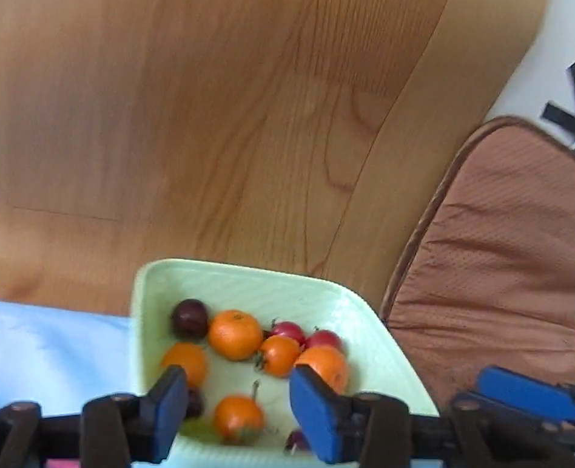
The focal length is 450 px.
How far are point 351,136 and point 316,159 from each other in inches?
1.23

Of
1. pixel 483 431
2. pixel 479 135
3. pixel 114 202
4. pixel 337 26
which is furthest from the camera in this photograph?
pixel 479 135

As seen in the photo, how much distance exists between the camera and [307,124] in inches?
12.51

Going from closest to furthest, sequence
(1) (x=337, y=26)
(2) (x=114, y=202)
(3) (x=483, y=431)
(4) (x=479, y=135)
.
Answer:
(3) (x=483, y=431) < (1) (x=337, y=26) < (2) (x=114, y=202) < (4) (x=479, y=135)

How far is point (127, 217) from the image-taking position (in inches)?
12.78

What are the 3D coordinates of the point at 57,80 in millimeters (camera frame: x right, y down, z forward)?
(-146, -103, 254)

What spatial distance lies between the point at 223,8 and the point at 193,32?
0.024 meters

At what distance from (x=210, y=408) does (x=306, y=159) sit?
18.9 centimetres

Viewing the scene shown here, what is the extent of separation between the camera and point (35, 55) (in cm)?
24.1

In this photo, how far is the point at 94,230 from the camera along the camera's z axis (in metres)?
0.322

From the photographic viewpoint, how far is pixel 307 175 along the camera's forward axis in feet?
1.126

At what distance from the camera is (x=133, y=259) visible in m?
0.335

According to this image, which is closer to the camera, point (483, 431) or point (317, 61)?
point (483, 431)

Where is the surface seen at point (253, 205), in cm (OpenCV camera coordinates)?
(-2.6, -2.2, 34.7)

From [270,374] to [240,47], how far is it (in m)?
0.217

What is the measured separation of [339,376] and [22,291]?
235 millimetres

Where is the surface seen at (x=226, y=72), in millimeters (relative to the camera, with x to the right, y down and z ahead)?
(-38, -105, 278)

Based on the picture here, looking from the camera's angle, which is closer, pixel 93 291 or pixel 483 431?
pixel 483 431

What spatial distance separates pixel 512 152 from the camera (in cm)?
36.1

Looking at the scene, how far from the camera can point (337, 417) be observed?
10.4cm

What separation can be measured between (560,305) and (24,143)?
580mm

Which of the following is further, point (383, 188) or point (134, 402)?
point (383, 188)

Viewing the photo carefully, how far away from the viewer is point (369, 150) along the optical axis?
1.122ft
